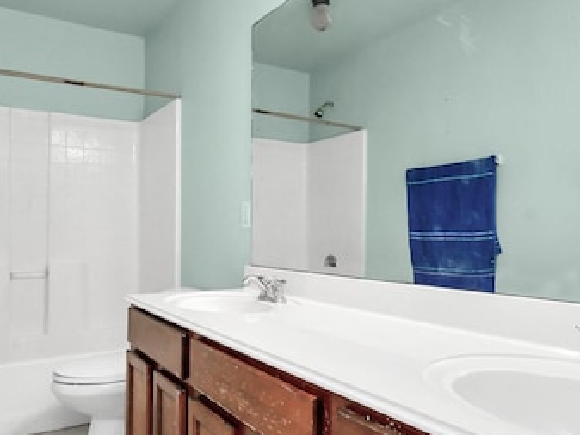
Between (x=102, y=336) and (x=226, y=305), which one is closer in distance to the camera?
(x=226, y=305)

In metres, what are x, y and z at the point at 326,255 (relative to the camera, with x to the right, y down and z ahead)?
(0.12, 0.14, 1.67)

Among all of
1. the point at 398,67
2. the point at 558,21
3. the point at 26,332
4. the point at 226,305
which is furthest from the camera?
the point at 26,332

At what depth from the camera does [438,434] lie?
1.99ft

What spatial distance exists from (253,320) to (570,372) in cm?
74

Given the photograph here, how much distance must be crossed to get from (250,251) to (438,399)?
4.70ft

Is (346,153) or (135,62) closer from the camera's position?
(346,153)

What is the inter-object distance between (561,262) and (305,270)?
89cm

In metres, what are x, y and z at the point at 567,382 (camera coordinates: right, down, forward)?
(0.47, 0.28, 0.83)

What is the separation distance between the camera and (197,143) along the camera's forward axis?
8.30 feet

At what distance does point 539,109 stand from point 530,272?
0.38m

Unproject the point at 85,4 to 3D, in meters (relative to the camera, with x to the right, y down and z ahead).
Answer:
(-1.28, -1.32, 2.83)

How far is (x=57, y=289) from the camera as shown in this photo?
294 cm

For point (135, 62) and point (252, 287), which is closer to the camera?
point (252, 287)

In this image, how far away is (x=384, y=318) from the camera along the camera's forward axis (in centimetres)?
134

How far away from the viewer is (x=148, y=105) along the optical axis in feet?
10.6

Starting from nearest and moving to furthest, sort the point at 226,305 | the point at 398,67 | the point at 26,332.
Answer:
the point at 398,67 < the point at 226,305 < the point at 26,332

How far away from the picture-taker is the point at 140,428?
5.30ft

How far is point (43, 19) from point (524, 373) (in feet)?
11.0

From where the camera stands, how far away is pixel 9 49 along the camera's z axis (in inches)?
113

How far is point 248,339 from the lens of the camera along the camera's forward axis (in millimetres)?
1045

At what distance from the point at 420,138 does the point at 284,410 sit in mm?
855

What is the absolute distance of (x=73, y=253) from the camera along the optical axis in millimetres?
3028
